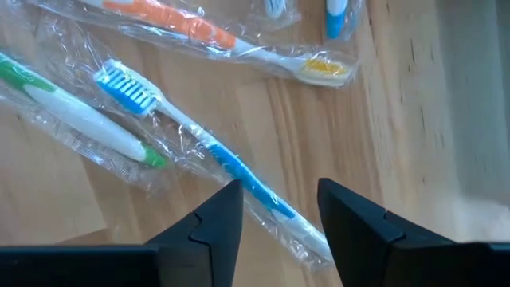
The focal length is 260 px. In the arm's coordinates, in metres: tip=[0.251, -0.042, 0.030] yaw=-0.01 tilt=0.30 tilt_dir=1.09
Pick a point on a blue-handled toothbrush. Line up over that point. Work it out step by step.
Blue-handled toothbrush: pixel (240, 171)
Spot straight below the gripper: (269, 169)
Gap right in the picture: about -0.016 m
Gap up in the picture: about 0.001 m
Picture right, in the arm's axes = (cos(yaw), sin(yaw)) = (cos(-0.01), sin(-0.01)) = (1.000, -0.010)
Picture up, in the arm's axes = (-sin(yaw), cos(yaw)) = (0.010, 1.000)
Move = gap right * picture right + gap up * picture up = -0.016 * (1.000, -0.010) + 0.001 * (0.010, 1.000) = (-0.016, 0.001) m
Goal = tip + move = (0.251, -0.042) + (-0.016, 0.001) = (0.235, -0.041) m
Distance to move = sqrt((-0.016)^2 + 0.001^2) = 0.016 m
Already lined up (within 0.02 m)? 0.016 < 0.02, so yes
